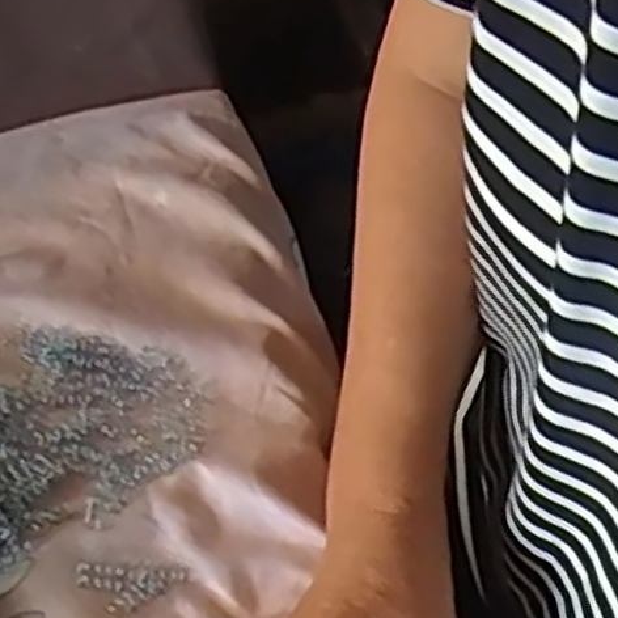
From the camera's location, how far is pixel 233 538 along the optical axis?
453 mm

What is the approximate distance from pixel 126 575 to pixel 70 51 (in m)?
0.37

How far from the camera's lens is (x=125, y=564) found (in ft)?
1.49

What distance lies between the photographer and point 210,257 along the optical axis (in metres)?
0.56

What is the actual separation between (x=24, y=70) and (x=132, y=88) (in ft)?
0.26

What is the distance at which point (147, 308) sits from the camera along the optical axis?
0.54 metres

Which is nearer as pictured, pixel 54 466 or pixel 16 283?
pixel 54 466

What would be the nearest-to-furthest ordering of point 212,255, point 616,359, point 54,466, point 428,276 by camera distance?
point 616,359 → point 428,276 → point 54,466 → point 212,255

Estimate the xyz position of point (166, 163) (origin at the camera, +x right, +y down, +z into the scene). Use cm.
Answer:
(-8.3, -8.6, 60.3)

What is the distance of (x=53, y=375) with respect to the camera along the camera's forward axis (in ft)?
1.71

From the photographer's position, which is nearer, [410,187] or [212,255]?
[410,187]

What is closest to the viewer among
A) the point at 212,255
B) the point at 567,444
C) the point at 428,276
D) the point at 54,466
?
the point at 567,444

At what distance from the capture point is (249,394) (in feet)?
1.65

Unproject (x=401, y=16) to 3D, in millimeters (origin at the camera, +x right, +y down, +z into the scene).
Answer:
(41, -130, 445)

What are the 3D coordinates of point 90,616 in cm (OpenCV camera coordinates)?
(-9.1, 12.9, 44.1)

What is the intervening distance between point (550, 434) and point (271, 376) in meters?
0.20

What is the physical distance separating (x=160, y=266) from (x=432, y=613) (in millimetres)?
265

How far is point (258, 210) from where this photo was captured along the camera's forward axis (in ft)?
1.93

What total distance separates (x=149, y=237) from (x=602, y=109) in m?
0.38

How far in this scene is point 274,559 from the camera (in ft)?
1.47

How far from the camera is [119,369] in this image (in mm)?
519

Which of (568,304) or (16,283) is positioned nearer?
(568,304)

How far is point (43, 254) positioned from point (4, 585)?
0.19 metres
